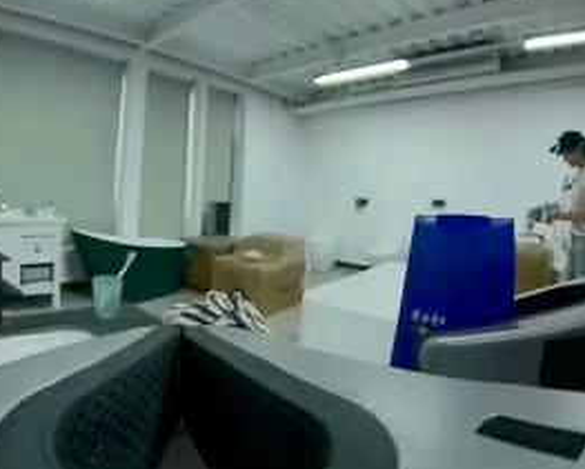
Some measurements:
Input: What's the depth of the spot at (381, 347) in this frame?
Output: 164 centimeters
Input: I need to know which is nearer the camera, the spot at (94, 143) or the spot at (248, 183).
Output: The spot at (94, 143)
Input: distance camera the spot at (441, 132)
Output: 447 centimeters
